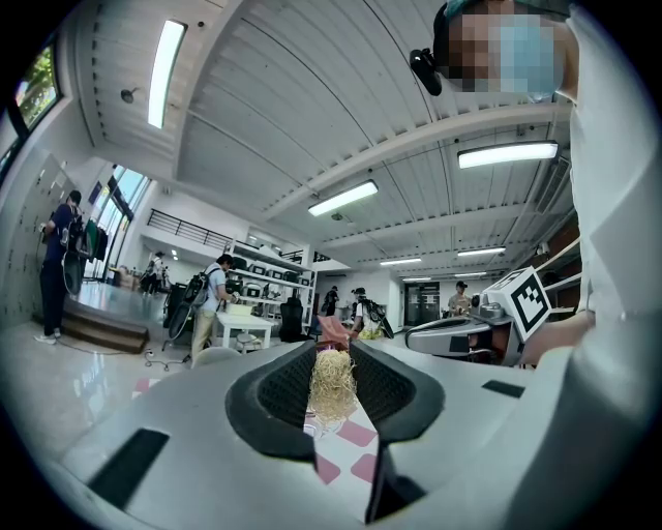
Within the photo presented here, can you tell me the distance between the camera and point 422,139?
4.089 ft

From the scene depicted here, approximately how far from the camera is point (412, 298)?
600.4 centimetres

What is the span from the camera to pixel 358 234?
388.5 cm

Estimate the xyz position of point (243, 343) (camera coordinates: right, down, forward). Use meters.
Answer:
(-1.155, 1.024, 1.752)

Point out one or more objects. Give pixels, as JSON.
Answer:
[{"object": "scrubber", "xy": [333, 382]}]

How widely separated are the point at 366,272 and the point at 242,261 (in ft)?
15.405

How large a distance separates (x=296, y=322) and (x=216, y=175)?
301.6cm

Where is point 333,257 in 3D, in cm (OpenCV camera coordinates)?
(3.9, -23.9, 501.7)

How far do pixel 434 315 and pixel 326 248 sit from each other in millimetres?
5077

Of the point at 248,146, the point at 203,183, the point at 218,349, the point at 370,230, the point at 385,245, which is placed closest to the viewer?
the point at 218,349

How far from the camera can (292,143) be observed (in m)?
1.629

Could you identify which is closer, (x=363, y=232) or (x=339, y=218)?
(x=339, y=218)

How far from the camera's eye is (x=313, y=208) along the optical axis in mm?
2384

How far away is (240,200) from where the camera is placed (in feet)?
9.208

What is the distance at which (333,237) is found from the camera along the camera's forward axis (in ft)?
13.904

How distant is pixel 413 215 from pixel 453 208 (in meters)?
0.772

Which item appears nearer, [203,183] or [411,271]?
[203,183]

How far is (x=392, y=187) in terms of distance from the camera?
2206 mm
